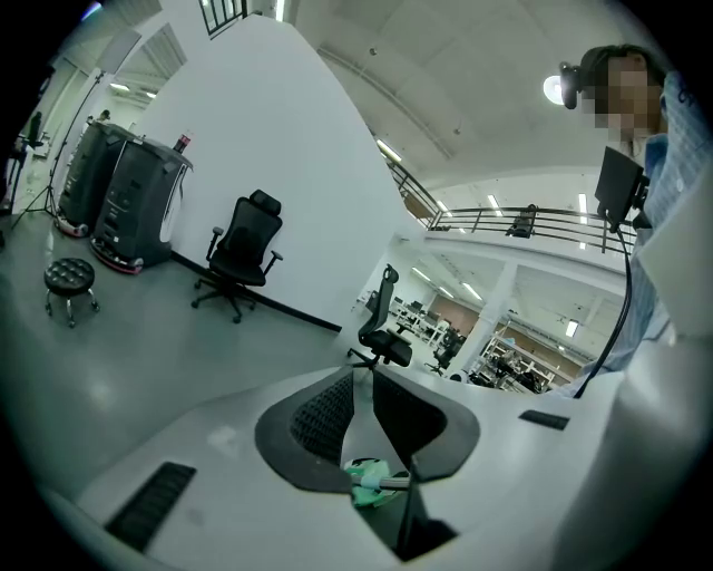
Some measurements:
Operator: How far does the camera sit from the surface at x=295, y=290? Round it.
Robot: 2.1 meters
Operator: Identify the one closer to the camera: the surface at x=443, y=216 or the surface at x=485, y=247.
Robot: the surface at x=485, y=247
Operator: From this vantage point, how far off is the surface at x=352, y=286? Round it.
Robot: 2.4 meters
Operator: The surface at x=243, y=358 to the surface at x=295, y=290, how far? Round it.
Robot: 1.1 meters
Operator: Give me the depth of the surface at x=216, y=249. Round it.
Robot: 1.4 meters
